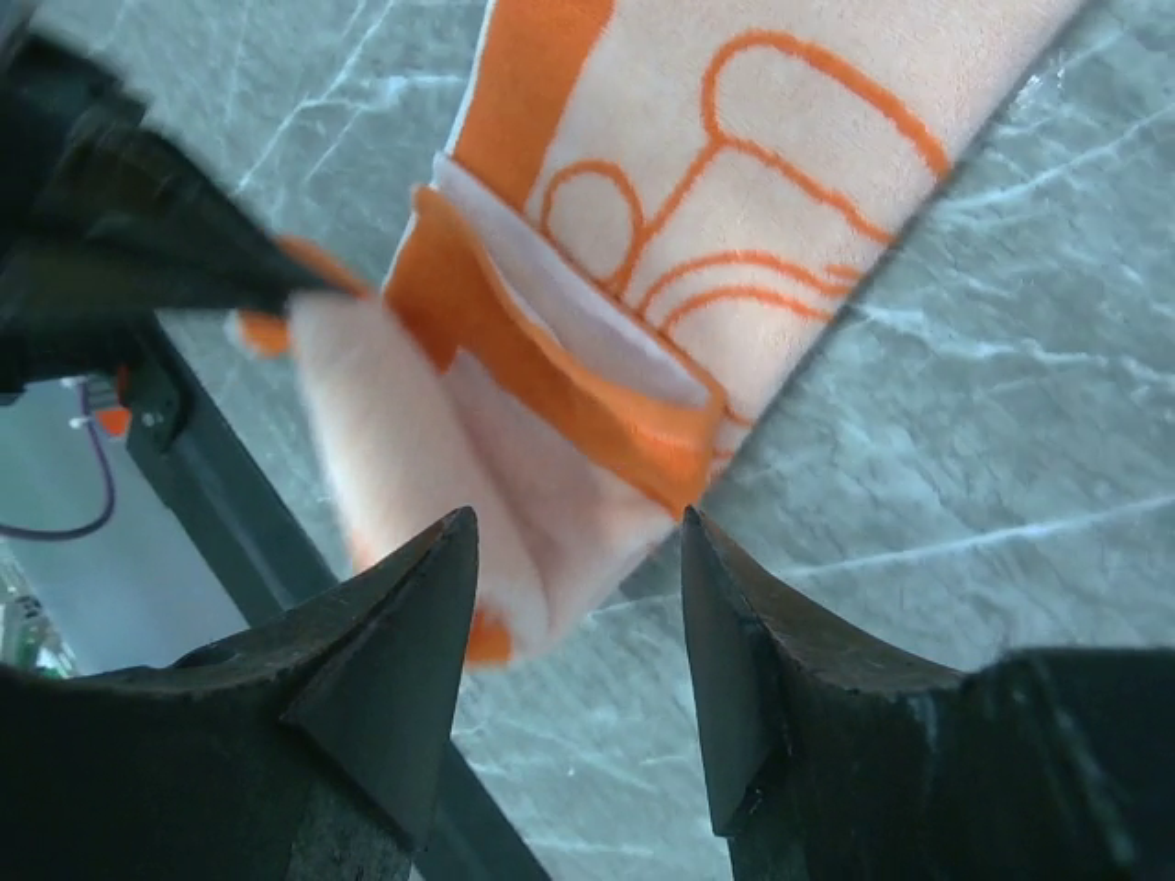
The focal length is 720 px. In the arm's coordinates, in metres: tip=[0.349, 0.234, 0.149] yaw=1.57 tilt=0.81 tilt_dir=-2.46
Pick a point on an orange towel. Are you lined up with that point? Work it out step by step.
Orange towel: at (671, 178)
Spot straight below the gripper: (800, 401)
Gap right in the picture ≈ -0.048 m
Gap up in the picture ≈ 0.076 m
Picture right, in the arm's axes = (cos(yaw), sin(yaw)) = (cos(1.57), sin(1.57)) = (0.001, 1.000)
Picture up, in the arm's axes = (-sin(yaw), cos(yaw)) = (-1.000, 0.001)
Move = gap right × picture right + gap up × picture up = -0.048 × (0.001, 1.000) + 0.076 × (-1.000, 0.001) = (-0.076, -0.048) m
Target = tip + move = (0.349, 0.234) + (-0.076, -0.048) = (0.273, 0.186) m
Length of the move = √((-0.076)² + (-0.048)²) = 0.090 m
Lined up (within 0.02 m)? 0.090 ≥ 0.02, so no
